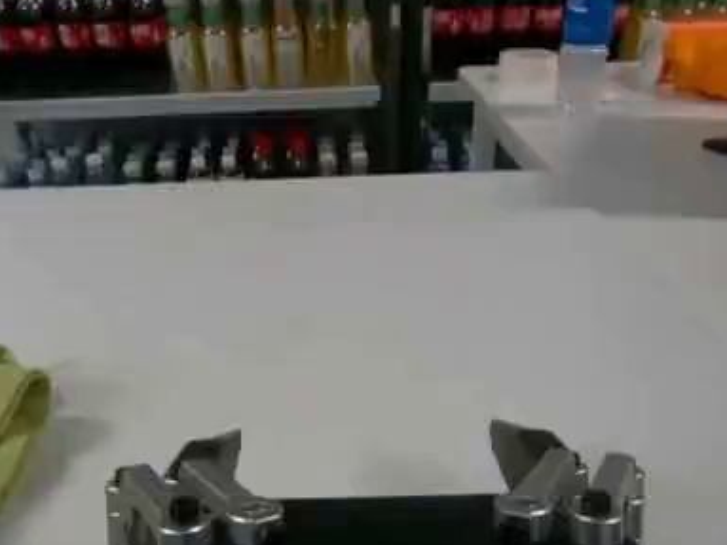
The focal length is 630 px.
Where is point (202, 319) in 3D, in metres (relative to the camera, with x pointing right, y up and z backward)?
(-0.112, -0.033, -0.433)

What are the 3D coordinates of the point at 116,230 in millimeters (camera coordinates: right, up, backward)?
(-223, 37, -566)

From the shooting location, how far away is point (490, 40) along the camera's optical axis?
4.422 ft

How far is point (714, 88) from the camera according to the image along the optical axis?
946 millimetres

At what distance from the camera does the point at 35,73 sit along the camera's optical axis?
130.9 centimetres

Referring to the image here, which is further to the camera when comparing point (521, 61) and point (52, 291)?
point (521, 61)

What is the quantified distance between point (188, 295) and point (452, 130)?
112.0 centimetres

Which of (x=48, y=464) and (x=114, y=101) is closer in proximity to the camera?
(x=48, y=464)

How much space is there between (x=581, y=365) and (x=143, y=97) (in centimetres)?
115.9

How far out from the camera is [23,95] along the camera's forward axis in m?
1.288

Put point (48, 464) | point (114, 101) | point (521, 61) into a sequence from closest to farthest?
point (48, 464) → point (521, 61) → point (114, 101)

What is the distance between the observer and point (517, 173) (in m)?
0.686

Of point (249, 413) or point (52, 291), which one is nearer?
point (249, 413)

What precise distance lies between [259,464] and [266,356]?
95 mm

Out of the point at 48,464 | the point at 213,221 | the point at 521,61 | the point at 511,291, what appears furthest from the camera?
the point at 521,61

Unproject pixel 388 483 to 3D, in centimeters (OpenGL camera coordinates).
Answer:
(1.2, -10.2, -30.0)

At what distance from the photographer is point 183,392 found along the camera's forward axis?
36.5 cm

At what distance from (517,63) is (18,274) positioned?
86.1 centimetres

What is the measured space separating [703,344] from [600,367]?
0.250 feet

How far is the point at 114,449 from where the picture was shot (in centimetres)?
32.3

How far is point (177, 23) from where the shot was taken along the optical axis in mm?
1278

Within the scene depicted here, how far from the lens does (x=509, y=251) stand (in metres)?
0.522
